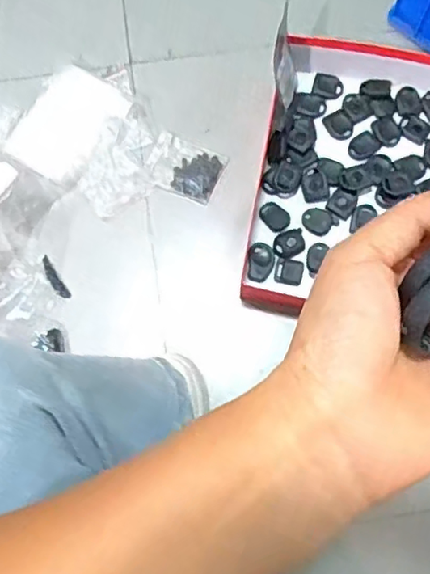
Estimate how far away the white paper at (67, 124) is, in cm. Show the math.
Opposite edges: (102, 79), (33, 171)
Actual size ≈ 14.2 cm
Apparent size = √((102 - 33)² + (171 - 79)²) = 115 px
Focal length ≈ 590 px
Distance from the camera = focal length · actual size / apparent size = 590 · 14.2 / 115 = 72.9 cm
